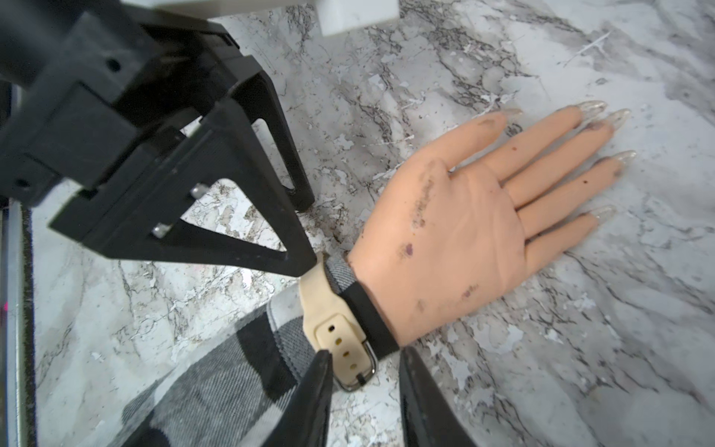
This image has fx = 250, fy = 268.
[request] If I'm looking through this camera, how far away is the watch located at (319,304), in millimeters? No need to be exact. Tell me briefly.
[reply] 109 mm.
[request] is the black-and-white checked sleeve located at (216,387) more distant from the lens than the spot at (295,104)
(yes/no)
[reply] No
[request] From where this photo was taken, how far away is the spot at (585,18), in millimeters? No need to be exact. Tell me briefly.
[reply] That's 197 mm.
[request] How much is the distance from the watch located at (319,304) to the black-and-white checked sleeve located at (216,387), in millimeters? No need to be exact. Tell me briefly.
[reply] ~52 mm
[request] The spot at (457,412) and the spot at (146,193): which of them is farther from the lens? Tell me briefly.
[reply] The spot at (457,412) is further away.
[request] If I'm looking through this camera, how far away is the spot at (653,173), in millimeters? No need to be exact. Tell me briefly.
[reply] The spot at (653,173) sits about 155 mm away.
